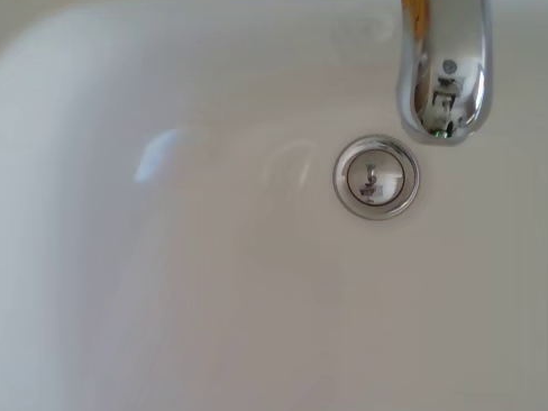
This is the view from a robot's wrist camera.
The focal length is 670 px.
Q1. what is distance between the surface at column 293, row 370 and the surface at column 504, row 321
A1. Roughly 13cm.

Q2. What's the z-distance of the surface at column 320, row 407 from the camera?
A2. Roughly 42cm.

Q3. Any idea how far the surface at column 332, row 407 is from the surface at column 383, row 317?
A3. Roughly 6cm.

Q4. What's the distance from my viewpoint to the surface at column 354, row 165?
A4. Roughly 43cm.

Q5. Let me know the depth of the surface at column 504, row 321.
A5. Roughly 42cm.

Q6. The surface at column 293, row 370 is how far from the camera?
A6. Roughly 42cm.

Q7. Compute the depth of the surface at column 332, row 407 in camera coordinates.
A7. Roughly 42cm.

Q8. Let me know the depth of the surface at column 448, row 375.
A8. Roughly 42cm.

